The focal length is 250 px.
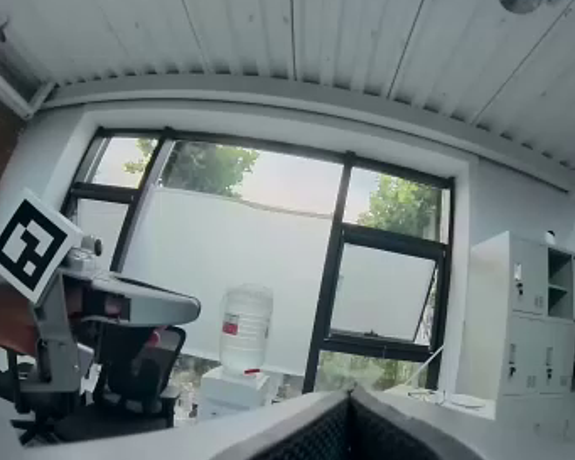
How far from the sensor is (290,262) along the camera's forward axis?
1874 millimetres

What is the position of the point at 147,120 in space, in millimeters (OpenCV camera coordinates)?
(-1318, -1021, 2278)

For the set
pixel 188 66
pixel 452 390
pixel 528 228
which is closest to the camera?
pixel 452 390

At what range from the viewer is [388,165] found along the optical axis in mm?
2050

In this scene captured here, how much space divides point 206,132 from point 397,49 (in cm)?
168.6

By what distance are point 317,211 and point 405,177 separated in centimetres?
82.1

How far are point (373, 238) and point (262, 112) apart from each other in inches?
50.87

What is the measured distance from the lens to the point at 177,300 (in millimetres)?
237

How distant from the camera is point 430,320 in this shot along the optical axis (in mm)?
1648

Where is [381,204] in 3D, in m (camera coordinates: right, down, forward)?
(0.767, -0.224, 2.006)

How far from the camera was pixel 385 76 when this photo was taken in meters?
1.62

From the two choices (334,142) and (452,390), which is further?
(334,142)

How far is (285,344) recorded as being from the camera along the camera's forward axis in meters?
1.69

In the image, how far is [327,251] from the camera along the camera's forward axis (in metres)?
1.80

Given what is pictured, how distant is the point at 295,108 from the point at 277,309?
1510 millimetres

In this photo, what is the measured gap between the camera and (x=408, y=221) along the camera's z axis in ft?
6.37

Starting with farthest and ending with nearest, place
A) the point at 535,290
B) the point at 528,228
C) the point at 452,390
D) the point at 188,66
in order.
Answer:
the point at 188,66, the point at 528,228, the point at 452,390, the point at 535,290

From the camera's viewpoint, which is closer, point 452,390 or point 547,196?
point 452,390

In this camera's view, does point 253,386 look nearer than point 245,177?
Yes

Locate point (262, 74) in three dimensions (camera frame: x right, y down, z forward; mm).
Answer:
(-237, -1218, 1928)

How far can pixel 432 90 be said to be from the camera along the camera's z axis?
1.56 metres

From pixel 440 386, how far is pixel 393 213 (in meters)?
1.41

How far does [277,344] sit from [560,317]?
1923 millimetres
